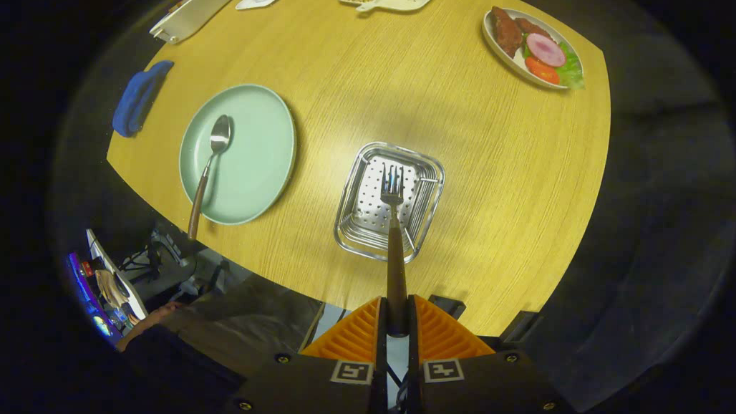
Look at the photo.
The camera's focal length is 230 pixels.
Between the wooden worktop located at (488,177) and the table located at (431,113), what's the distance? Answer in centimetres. ~11.9 centimetres
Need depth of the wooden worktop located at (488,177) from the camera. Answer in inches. ~10.6 inches
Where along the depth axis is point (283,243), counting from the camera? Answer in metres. ~0.307 metres
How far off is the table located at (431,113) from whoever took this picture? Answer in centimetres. ~26.7 centimetres
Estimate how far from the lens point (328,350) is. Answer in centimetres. ~8.2 centimetres
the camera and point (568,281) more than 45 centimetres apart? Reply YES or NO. NO
